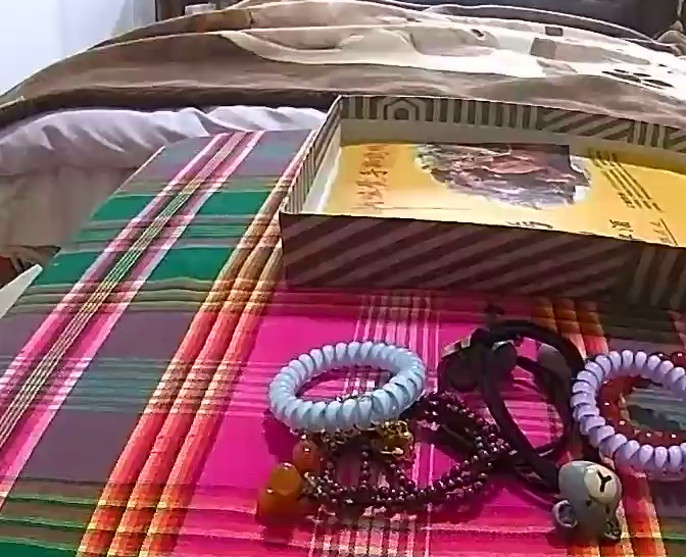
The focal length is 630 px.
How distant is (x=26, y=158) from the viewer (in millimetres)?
699

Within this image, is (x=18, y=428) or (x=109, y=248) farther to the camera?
(x=109, y=248)

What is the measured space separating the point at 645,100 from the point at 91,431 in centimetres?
95.8

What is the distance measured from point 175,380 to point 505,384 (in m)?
0.12

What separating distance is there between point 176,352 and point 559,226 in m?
0.21

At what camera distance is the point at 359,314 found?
26.1cm

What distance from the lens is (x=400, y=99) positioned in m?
0.46

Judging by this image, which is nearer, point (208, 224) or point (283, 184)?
point (208, 224)

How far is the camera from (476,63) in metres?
1.00

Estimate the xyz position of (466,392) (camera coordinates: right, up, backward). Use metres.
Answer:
(0.041, -0.038, -0.206)

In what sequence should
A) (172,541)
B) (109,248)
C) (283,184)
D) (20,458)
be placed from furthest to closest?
(283,184) > (109,248) > (20,458) > (172,541)

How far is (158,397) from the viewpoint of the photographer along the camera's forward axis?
21.9 centimetres

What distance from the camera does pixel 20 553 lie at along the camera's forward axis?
15.9cm

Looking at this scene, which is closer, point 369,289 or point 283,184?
point 369,289

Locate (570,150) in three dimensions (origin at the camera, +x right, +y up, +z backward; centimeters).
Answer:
(16.5, 10.5, -45.2)

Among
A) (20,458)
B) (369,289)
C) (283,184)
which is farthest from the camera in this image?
(283,184)

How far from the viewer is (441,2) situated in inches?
99.75

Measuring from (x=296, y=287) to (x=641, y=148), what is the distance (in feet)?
1.03

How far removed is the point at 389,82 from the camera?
820mm

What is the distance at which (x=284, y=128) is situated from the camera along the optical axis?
691 millimetres

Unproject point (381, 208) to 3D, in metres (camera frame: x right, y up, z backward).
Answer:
(0.020, 0.039, -0.347)

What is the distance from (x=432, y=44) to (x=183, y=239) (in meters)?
0.88

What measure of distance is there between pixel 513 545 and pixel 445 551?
0.02m
